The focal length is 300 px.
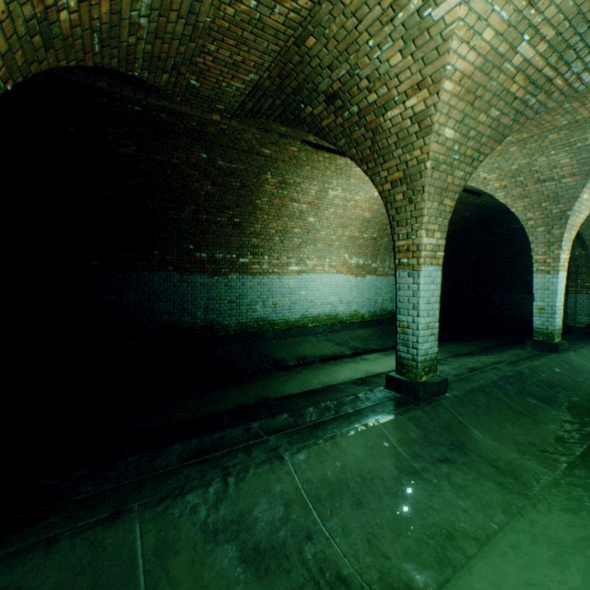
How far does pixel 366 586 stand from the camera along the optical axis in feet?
6.37

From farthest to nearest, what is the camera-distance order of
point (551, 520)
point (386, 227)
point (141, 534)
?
point (386, 227) → point (551, 520) → point (141, 534)

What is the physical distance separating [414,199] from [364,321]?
680 cm

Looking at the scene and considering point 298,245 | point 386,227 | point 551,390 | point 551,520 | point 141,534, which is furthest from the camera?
point 386,227

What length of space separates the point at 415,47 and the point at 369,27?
20.0 inches

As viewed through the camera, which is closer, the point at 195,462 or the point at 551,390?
the point at 195,462

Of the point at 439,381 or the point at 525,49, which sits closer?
the point at 525,49

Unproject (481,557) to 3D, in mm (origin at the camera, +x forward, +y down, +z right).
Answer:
(2271, 2019, 1437)

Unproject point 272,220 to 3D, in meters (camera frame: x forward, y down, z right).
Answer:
(8.02, -2.02, -0.61)

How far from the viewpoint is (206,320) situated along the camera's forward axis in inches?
296

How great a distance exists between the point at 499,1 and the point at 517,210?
5.70m

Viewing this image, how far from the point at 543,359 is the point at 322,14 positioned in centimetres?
724

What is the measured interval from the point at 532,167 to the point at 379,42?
5176 mm

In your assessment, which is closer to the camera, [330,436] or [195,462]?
[195,462]

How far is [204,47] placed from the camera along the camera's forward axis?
135 inches

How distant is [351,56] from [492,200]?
860cm

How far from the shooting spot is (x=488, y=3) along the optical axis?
102 inches

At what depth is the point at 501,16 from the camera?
2.71 metres

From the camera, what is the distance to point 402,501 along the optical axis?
2631mm

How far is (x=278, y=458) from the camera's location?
277 cm

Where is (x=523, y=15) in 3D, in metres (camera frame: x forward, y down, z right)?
(2.76, -2.62, 2.14)

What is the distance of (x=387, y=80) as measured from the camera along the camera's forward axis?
11.0 ft

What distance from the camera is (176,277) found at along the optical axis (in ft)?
23.2
